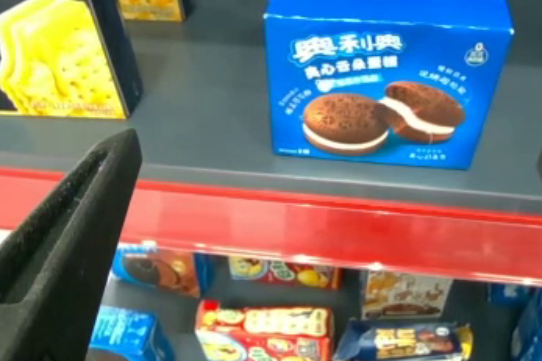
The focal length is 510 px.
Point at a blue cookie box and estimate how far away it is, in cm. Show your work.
Pixel: (395, 13)
Opposite edges: (266, 48), (505, 59)
Size in the image = √((505 − 266)² + (59 − 48)²) = 239 px
Physical size ≈ 10.2 cm
Distance from the camera = focal length × physical size ÷ size in the image = 510 × 10.2 ÷ 239 = 21.8 cm
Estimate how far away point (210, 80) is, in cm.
31.5
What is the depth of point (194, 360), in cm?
58.3
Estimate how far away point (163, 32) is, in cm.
34.9
